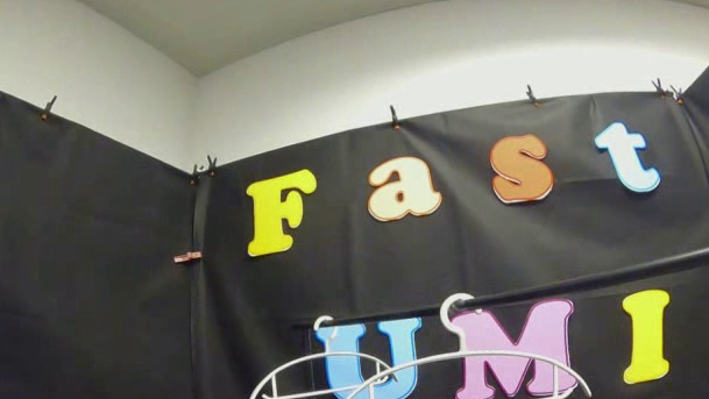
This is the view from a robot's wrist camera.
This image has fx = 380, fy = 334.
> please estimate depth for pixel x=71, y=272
about 78.1 centimetres
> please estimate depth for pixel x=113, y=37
about 158.8 centimetres
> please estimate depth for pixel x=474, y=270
about 102.1 centimetres
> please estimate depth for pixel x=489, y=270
about 100.8 centimetres
